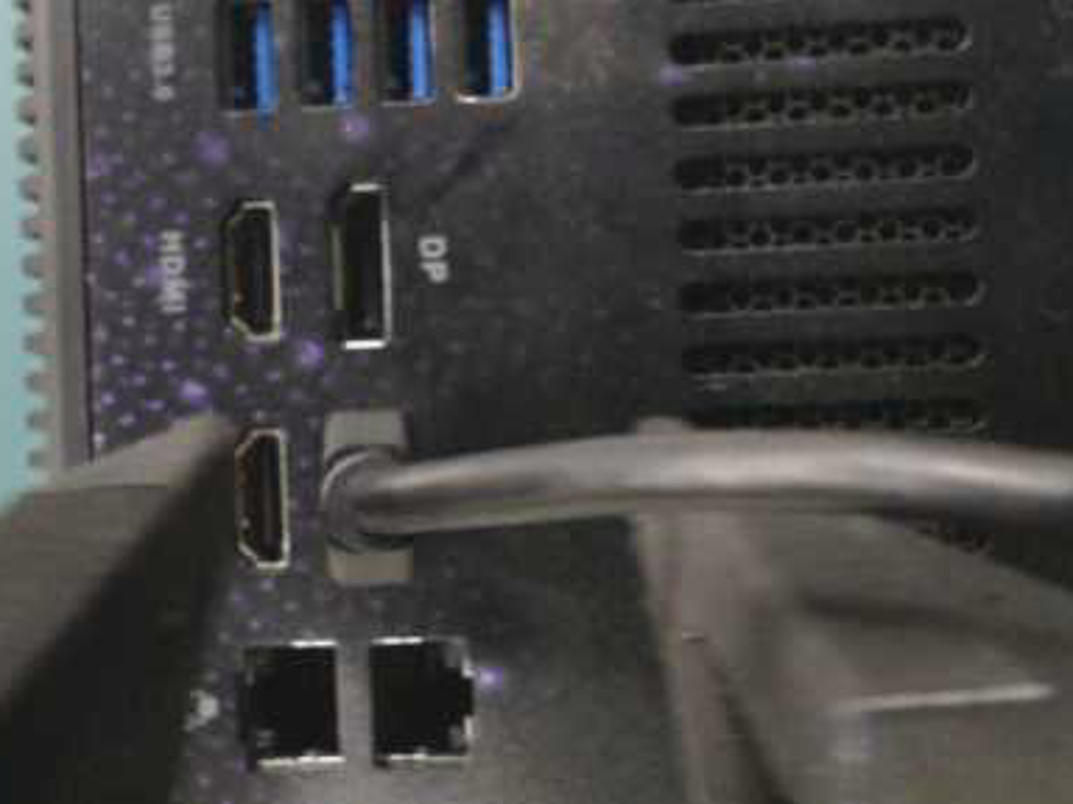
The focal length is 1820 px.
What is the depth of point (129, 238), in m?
0.19
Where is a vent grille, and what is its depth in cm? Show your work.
Position in the image: (783, 336)
Opposite edges: (678, 88), (972, 75)
Apparent size = sqrt((972 - 678)**2 + (88 - 75)**2) = 294 px
Real size ~ 2.8 cm
Depth = focal length * real size / apparent size = 1820 * 2.8 / 294 = 17.3 cm
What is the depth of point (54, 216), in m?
0.19
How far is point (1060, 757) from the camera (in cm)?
8.2
